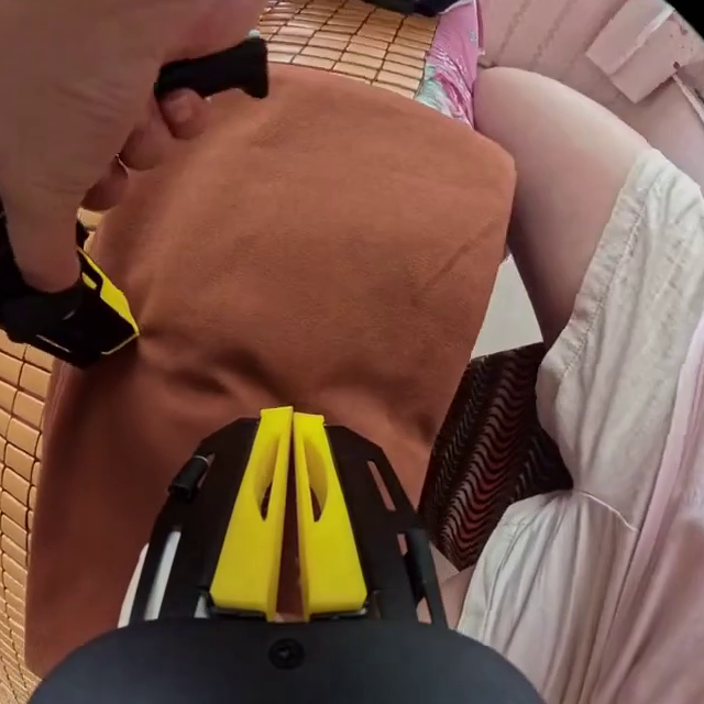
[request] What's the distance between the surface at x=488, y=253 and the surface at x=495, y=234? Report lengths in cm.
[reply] 2.0 cm.
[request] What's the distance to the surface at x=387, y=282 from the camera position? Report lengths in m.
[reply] 0.214 m.
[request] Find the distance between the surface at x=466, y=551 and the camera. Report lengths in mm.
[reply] 380 mm.
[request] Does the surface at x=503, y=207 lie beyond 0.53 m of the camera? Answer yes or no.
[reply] No.
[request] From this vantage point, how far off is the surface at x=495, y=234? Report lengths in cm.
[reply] 23.5 cm.
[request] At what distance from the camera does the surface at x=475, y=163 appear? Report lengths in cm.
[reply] 24.1 cm.
